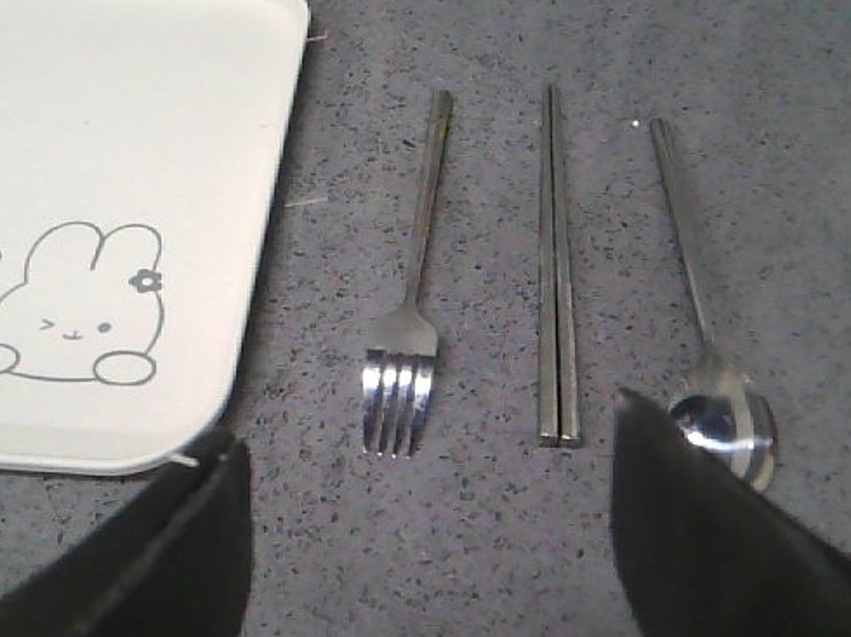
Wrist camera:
The fork at (400, 360): still ahead of the fingertips after they advance 30 centimeters in the direction they face? Answer: nope
What depth would a depth sensor at the camera report for the tray at (80, 117) in centimeters? A rough figure will do. Answer: The tray at (80, 117) sits about 37 centimeters away.
What is the lateral distance, with direction, from the gripper tips to the tray at (80, 117) in centimeters? A rough figure will do. Answer: It's 15 centimeters left.
How far do I need to slide sideways to line up with the silver spoon at (721, 412) in centimeters? A rough figure will do. Answer: I'd say 10 centimeters right.
Determine the axial distance between the fingertips and the silver spoon at (721, 412). I need it in centimeters. A rough figure will do. Answer: Still 16 centimeters.
